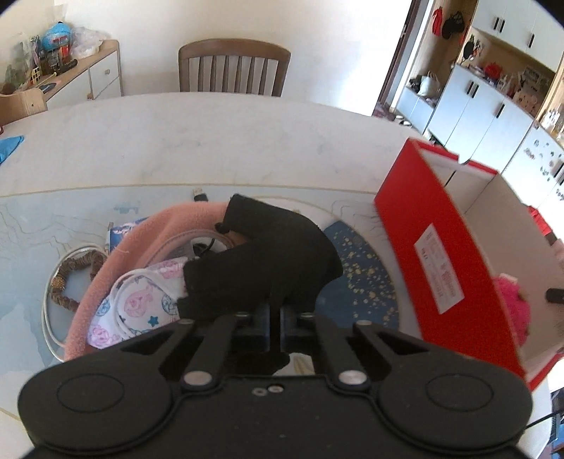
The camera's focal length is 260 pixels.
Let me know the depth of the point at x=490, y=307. 14.0 centimeters
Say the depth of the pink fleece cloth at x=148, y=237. 17.1 centimeters
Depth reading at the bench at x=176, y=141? 35.4 centimeters
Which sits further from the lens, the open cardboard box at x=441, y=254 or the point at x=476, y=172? the point at x=476, y=172
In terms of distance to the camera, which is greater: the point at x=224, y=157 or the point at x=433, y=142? the point at x=433, y=142
